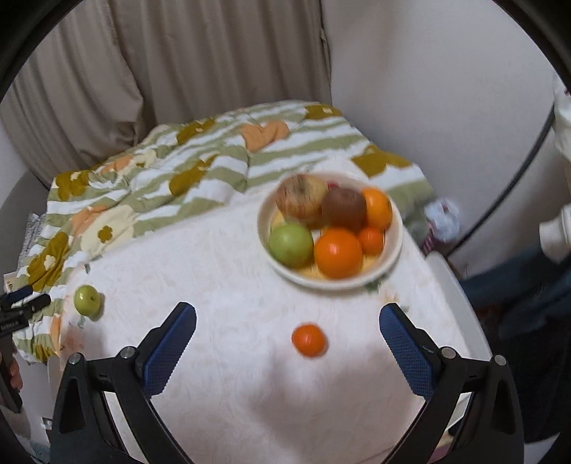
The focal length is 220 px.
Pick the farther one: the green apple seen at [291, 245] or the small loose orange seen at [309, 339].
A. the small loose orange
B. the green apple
B
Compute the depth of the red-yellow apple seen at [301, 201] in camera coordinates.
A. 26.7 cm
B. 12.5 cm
A
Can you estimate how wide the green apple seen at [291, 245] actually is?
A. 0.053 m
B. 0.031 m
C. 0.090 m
A
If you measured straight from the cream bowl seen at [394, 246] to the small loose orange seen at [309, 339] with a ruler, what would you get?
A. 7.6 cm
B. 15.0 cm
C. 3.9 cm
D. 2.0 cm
B
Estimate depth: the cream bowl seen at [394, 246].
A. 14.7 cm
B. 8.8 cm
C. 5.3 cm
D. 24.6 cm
D
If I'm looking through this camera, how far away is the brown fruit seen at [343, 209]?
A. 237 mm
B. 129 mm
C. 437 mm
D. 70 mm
A
